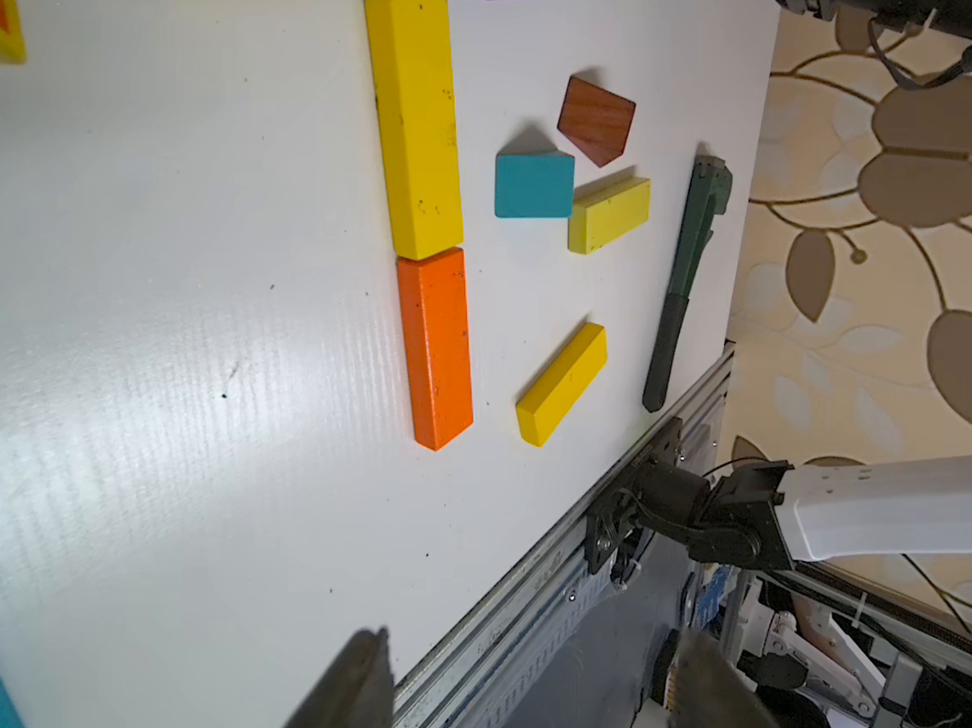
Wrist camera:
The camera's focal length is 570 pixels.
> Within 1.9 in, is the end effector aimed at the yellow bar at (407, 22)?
Nope
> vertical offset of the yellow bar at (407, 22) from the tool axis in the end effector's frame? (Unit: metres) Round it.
Up: 0.09 m
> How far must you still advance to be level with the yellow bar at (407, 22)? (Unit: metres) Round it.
0.17 m
